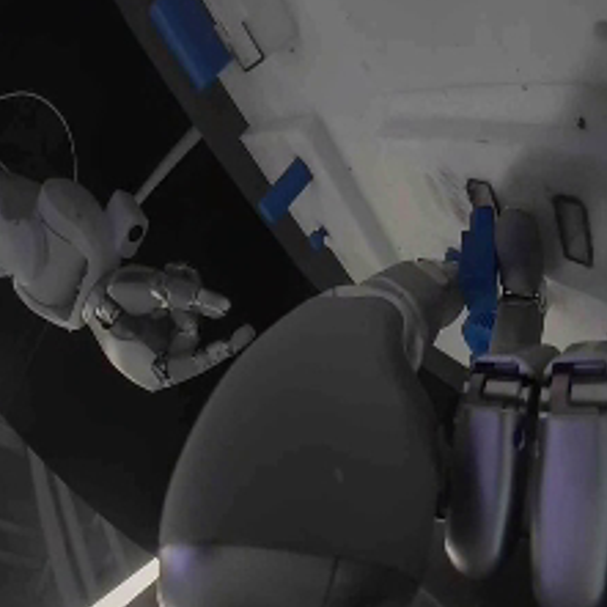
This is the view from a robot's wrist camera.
Length of the straight line joining point (583, 319) and point (558, 254) in cm? Answer in JSON. Answer: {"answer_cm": 4.2}
Which one is less deep in the scene, point (380, 81) or point (303, 212)? Answer in JSON. Answer: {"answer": "point (380, 81)"}
Can you tell how far point (558, 254) is from the camera in cm? Answer in JSON. Answer: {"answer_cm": 10.5}
What is the depth value of point (539, 163) in cm? Answer in JSON. Answer: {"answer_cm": 8.8}
Range to point (583, 319) in cm? Answer in JSON. Answer: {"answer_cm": 12.5}
Is point (449, 1) less than 6 centimetres from the camera? Answer in JSON. Answer: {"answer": false}
Where along the depth axis is point (306, 105), counting from the camera in cm? Answer in JSON. Answer: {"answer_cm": 22.0}
How far off is point (303, 212) from point (380, 81) in cm? Answer in JSON. Answer: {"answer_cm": 20.9}
